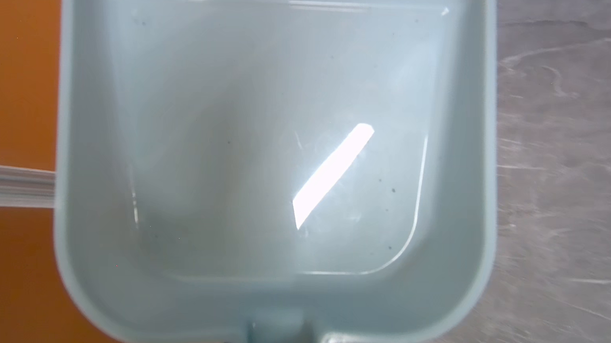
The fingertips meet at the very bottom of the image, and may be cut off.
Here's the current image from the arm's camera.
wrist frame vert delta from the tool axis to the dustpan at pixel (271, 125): up: 5.9 cm
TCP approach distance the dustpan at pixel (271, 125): 3.1 cm
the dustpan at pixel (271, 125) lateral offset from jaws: left: 0.2 cm
